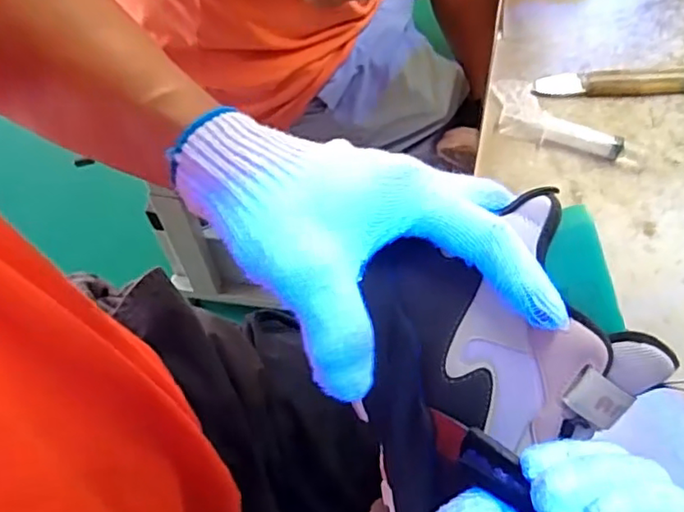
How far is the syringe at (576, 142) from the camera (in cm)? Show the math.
Edges: (497, 125), (637, 164)
Physical size ≈ 13.2 cm
Size in pixels = sqrt((637 - 497)^2 + (164 - 125)^2) = 145 px
Focal length ≈ 620 px
Distance = focal length * physical size / size in pixels = 620 * 13.2 / 145 = 56.4 cm
